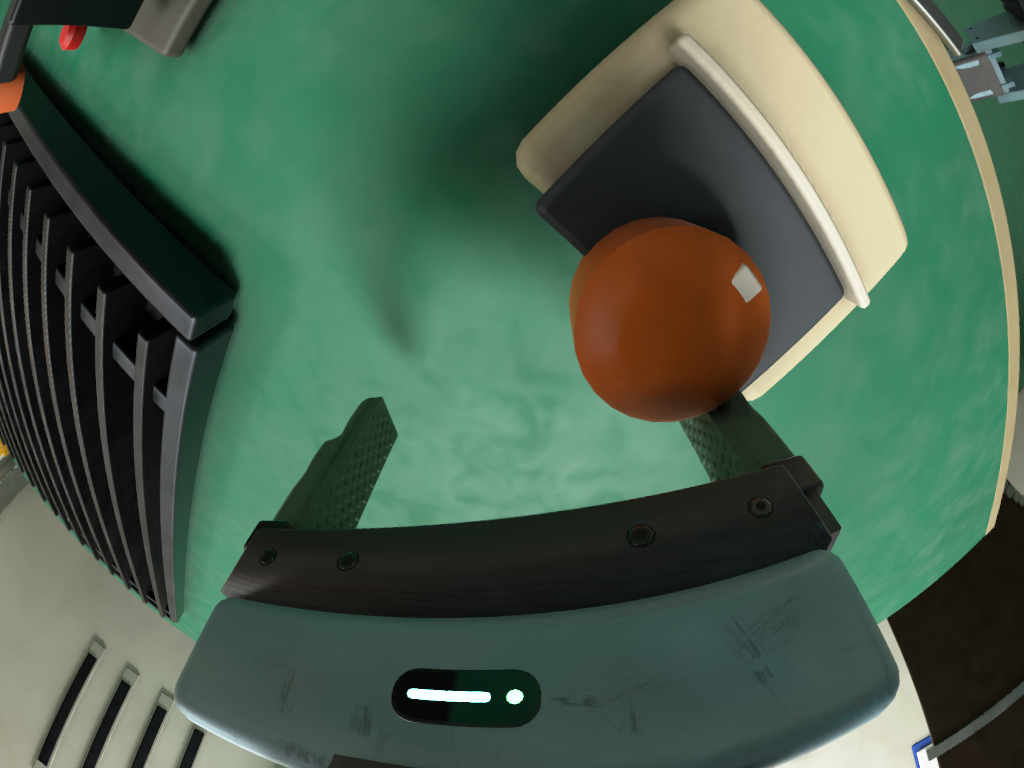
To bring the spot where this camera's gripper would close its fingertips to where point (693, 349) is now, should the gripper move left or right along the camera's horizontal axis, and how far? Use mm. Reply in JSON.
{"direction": "right", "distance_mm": 38}

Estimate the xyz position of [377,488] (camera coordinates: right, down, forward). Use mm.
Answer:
(-86, 67, 236)

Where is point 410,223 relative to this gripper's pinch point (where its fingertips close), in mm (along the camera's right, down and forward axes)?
(-47, -72, 3)

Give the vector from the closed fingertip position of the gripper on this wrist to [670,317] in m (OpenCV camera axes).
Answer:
(0.031, -0.018, -0.072)

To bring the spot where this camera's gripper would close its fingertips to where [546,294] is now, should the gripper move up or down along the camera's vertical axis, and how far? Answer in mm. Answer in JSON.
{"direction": "up", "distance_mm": 43}

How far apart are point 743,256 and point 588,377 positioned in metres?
0.048

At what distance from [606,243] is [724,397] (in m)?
0.049

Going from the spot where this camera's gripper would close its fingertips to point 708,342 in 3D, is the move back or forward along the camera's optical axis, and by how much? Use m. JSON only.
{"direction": "back", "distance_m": 0.070}

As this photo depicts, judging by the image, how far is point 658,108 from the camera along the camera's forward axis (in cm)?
7.8

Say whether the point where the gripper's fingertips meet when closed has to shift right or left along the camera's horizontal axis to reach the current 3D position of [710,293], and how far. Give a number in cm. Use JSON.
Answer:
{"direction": "right", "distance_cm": 4.0}

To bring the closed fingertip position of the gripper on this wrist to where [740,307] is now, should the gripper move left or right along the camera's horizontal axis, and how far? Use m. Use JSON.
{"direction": "right", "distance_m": 0.049}

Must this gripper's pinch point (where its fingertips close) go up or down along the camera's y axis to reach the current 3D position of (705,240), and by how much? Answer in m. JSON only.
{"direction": "up", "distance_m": 0.035}

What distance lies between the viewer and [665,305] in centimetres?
8.0

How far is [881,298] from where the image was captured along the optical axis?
0.146 meters

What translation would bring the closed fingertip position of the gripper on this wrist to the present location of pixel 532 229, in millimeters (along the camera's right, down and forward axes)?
(5, -67, 1)

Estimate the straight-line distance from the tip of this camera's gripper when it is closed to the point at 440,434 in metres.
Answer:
0.074

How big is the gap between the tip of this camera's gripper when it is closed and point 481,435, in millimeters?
63

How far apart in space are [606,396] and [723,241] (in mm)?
47

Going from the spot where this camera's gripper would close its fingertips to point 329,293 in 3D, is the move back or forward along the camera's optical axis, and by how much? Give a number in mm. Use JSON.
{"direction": "forward", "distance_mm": 21}

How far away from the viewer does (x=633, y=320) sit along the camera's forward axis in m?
0.083
